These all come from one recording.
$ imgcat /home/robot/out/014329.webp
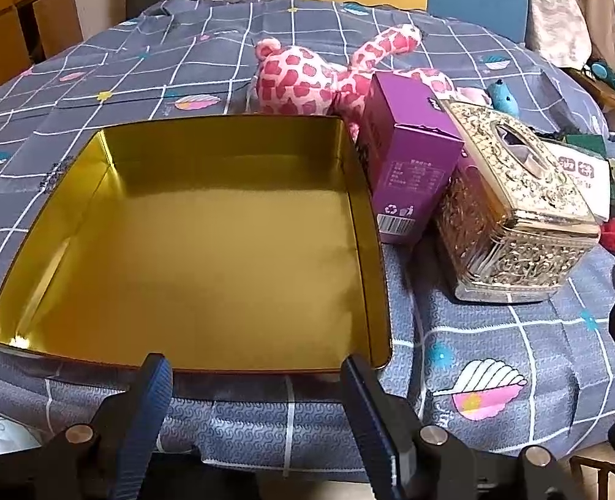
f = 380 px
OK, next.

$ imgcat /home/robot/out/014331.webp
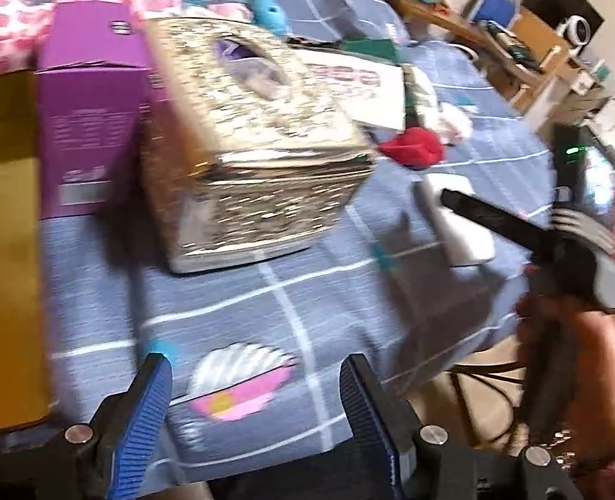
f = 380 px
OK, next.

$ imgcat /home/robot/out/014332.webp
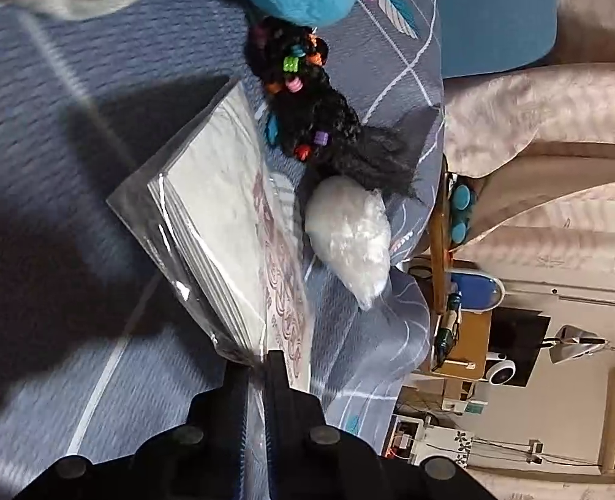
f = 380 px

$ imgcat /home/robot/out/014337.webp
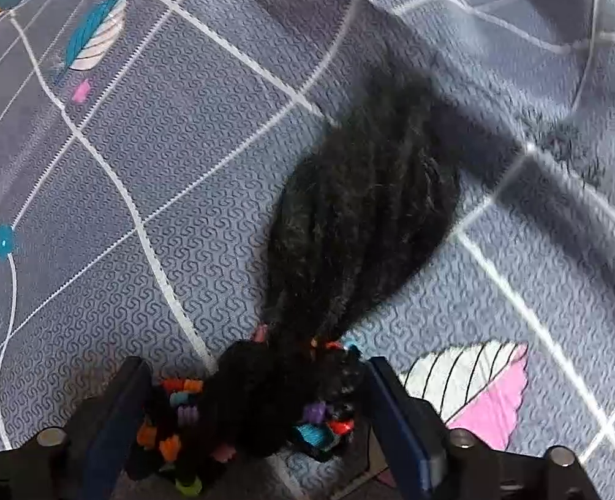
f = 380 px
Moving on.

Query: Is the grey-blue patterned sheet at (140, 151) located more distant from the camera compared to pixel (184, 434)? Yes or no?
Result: Yes.
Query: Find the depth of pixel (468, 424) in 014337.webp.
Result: Roughly 0.123 meters.
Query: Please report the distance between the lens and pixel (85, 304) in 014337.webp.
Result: Roughly 0.167 meters.
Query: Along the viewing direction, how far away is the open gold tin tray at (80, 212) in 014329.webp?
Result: Roughly 0.327 meters.
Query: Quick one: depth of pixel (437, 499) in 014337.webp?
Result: Roughly 0.064 meters.
